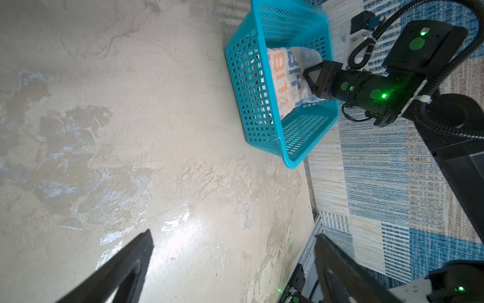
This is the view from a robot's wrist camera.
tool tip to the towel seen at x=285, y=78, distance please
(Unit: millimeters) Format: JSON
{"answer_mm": 380}
